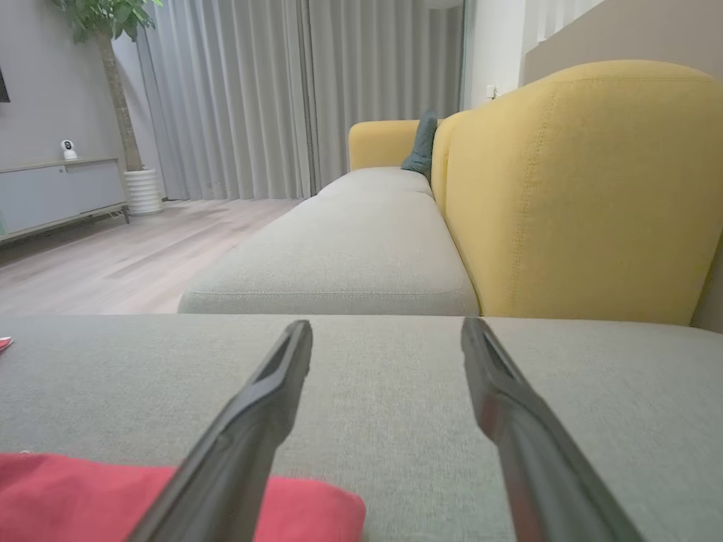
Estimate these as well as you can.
**Question:** Depth order question: does the spot at pixel column 365, row 145 come after the spot at pixel column 19, row 385 going away from the camera?
A. No
B. Yes
**Answer:** B.

**Question:** Nearer to camera: the spot at pixel column 326, row 53, or the spot at pixel column 224, row 362?
A. the spot at pixel column 224, row 362
B. the spot at pixel column 326, row 53
**Answer:** A.

**Question:** Roughly how far is the spot at pixel column 669, row 355 from the spot at pixel column 19, row 385 in the actual scene?
A. 49.2 inches
B. 13.2 inches
C. 25.5 inches
**Answer:** C.

**Question:** How far from the spot at pixel column 224, row 362 is the spot at pixel column 39, row 376?
A. 7.2 inches
B. 13.4 inches
**Answer:** A.

**Question:** Say how far the spot at pixel column 326, row 53 is from the spot at pixel column 365, row 145.
A. 51.2 inches
B. 76.0 inches
C. 34.5 inches
D. 23.2 inches
**Answer:** A.

**Question:** how far away is the spot at pixel column 39, row 376 from the camera in this shot
A. 3.1 inches
B. 30.6 inches
C. 6.7 inches
D. 14.3 inches
**Answer:** D.

**Question:** what is distance of the spot at pixel column 89, row 373 to the camera
A. 30.2 inches
B. 20.8 inches
C. 14.3 inches
D. 43.9 inches
**Answer:** C.

**Question:** What is the depth value of the spot at pixel column 669, row 355?
A. 7.0 inches
B. 9.9 inches
C. 14.0 inches
**Answer:** C.

